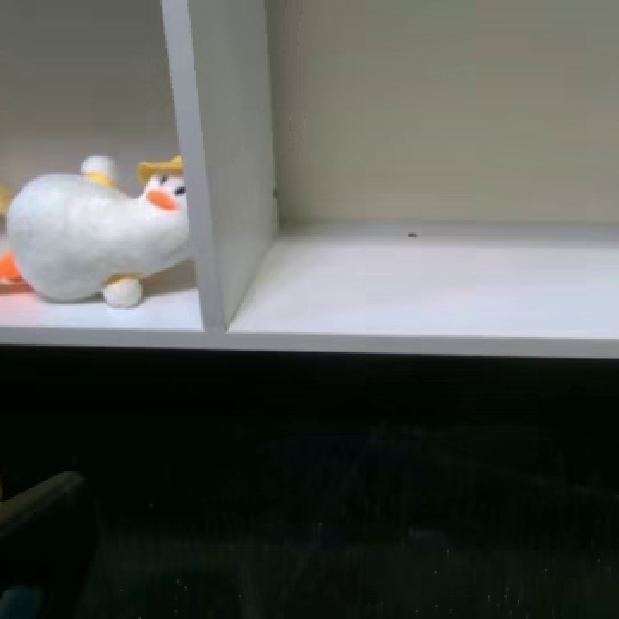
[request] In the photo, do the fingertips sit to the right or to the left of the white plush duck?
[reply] right
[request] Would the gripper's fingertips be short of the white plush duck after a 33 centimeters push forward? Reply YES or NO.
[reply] NO.
